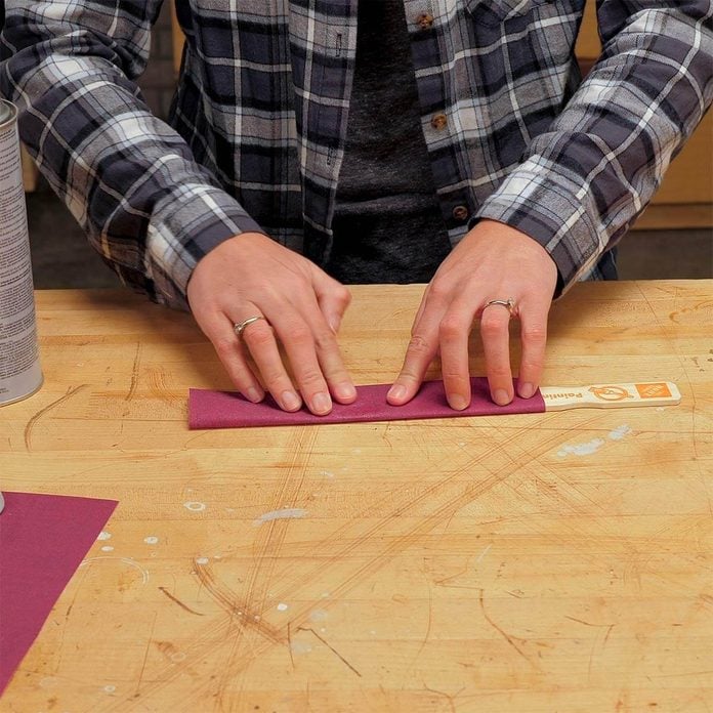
What's the camera's distance to the purple sandpaper seen at (348, 414)? [inches]
Answer:
approximately 39.1 in
wondering how long the purple sandpaper seen at (348, 414) is
[inches]
Answer:
approximately 9.0 in
The wooden paint stick seen at (611, 395) — depth? [inches]
Answer:
approximately 39.6 in
Give the 3D distance separating the wooden paint stick seen at (611, 395) and the purple sandpaper seen at (348, 414). [inches]
Answer:
approximately 6.7 in
